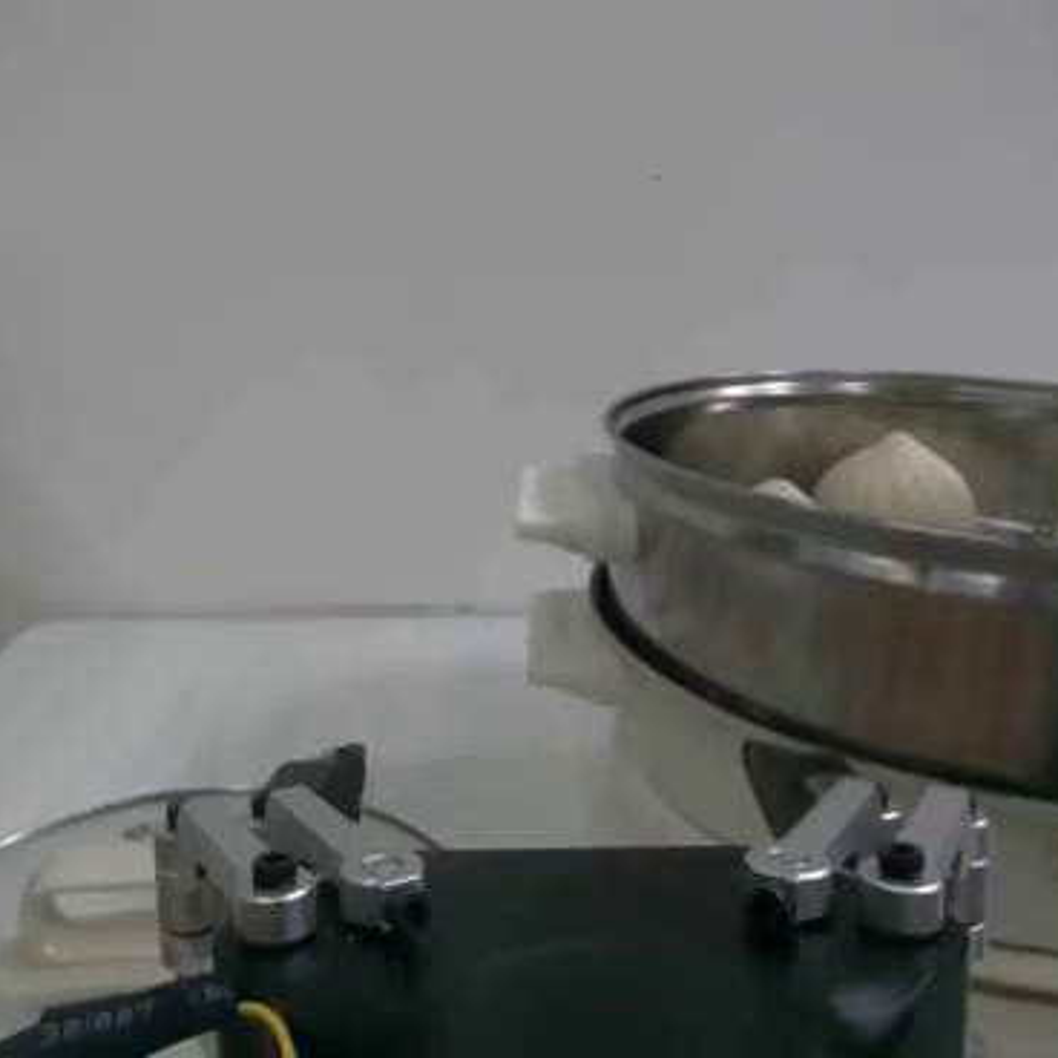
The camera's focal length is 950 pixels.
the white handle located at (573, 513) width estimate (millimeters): 42
